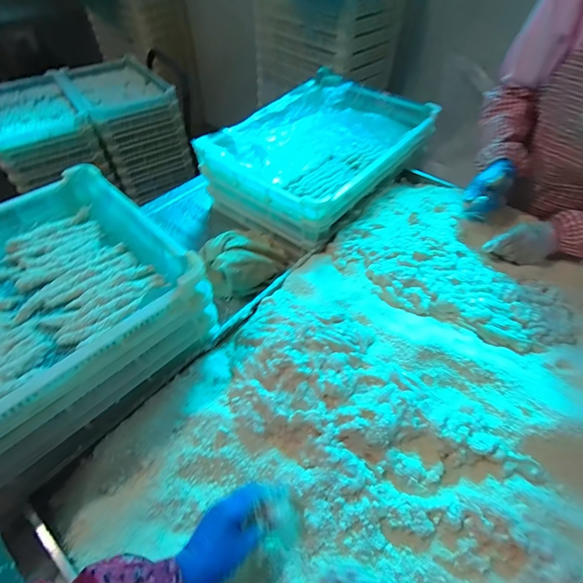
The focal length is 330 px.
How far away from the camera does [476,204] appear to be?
2.344 feet

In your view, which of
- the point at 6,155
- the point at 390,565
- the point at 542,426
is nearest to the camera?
the point at 390,565

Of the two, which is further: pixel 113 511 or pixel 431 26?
pixel 431 26

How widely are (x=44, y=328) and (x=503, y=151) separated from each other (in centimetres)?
93.4

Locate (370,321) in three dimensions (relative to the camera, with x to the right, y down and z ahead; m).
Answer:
(0.138, 0.052, 0.583)

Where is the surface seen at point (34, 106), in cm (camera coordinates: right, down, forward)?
(-122.6, -88.3, 159.8)

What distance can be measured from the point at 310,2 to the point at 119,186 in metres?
1.232

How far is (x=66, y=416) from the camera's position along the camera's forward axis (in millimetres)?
437

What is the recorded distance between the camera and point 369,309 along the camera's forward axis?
60.5 centimetres

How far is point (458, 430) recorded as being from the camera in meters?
0.459

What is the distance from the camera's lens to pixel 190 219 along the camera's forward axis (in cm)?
92.3

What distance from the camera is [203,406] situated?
1.719ft

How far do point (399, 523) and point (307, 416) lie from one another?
170 mm

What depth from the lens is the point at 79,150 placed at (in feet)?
5.343

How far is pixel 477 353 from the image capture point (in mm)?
527

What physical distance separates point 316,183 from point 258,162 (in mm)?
180

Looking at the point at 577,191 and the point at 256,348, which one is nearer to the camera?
the point at 256,348

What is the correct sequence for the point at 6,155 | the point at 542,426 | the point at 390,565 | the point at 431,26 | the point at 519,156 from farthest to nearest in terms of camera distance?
1. the point at 431,26
2. the point at 6,155
3. the point at 519,156
4. the point at 542,426
5. the point at 390,565

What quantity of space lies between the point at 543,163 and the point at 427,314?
48.0 centimetres

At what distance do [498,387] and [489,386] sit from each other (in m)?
0.012

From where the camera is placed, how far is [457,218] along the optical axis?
2.469ft

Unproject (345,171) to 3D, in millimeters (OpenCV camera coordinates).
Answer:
(130, -291, 814)
